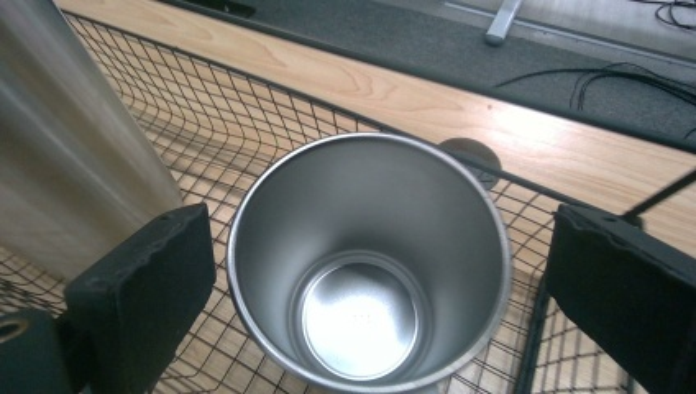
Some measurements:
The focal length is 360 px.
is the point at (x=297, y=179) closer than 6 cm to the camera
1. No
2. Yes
1.

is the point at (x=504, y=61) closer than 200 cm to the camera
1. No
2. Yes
2.

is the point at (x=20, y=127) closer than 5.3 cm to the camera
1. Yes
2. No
2.

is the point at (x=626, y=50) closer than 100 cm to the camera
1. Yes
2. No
2.

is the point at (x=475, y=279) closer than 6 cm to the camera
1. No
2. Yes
1.

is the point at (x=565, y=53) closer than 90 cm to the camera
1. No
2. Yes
1.

